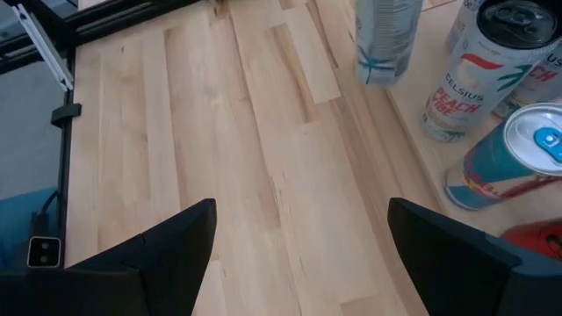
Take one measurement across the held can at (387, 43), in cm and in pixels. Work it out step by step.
True size ≈ 5.5 cm
Opposite edges: (356, 43), (413, 43)
Apparent size = 413 - 356 = 57 px
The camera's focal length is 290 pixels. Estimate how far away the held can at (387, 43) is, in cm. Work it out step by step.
Distance = focal length × true size / apparent size = 290 × 5.5 / 57 = 28.0 cm
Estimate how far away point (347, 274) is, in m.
0.344
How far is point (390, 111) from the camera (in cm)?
40.5
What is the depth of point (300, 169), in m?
0.401
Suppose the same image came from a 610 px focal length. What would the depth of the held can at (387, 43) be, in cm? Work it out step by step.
Distance = focal length × true size / apparent size = 610 × 5.5 / 57 = 58.9 cm
